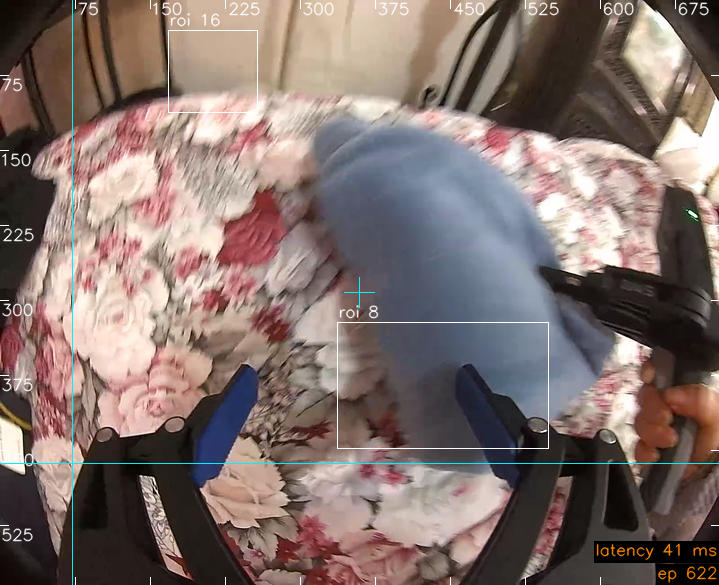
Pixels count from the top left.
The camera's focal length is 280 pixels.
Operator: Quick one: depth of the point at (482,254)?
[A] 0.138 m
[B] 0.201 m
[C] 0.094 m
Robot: A
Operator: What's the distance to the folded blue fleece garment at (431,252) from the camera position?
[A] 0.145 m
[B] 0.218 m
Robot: A
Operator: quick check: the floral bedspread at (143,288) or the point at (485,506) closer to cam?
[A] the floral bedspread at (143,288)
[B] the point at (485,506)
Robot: B
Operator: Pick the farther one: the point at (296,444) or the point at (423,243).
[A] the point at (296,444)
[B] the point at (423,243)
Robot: A
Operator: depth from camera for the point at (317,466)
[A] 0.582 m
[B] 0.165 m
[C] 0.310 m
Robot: B
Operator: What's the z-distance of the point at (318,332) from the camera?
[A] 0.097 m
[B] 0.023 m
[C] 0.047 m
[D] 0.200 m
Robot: D
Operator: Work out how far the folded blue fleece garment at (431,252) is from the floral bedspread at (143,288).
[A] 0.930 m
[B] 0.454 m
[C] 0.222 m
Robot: C
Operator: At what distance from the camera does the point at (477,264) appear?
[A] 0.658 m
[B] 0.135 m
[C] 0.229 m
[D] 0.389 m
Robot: B
